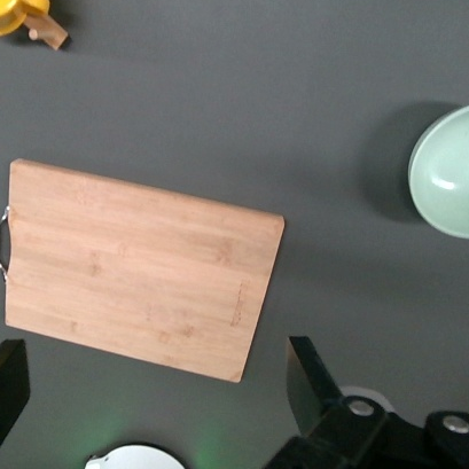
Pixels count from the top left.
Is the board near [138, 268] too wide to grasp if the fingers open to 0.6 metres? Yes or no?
no
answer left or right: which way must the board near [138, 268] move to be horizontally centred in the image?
right
